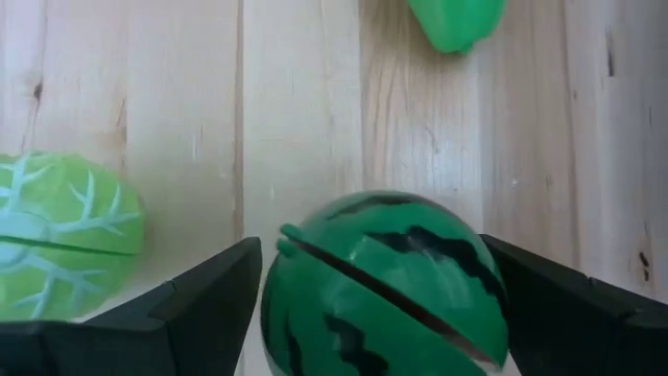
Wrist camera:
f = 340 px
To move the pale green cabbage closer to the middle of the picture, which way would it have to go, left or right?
right

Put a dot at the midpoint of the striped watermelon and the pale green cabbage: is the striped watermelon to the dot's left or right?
right

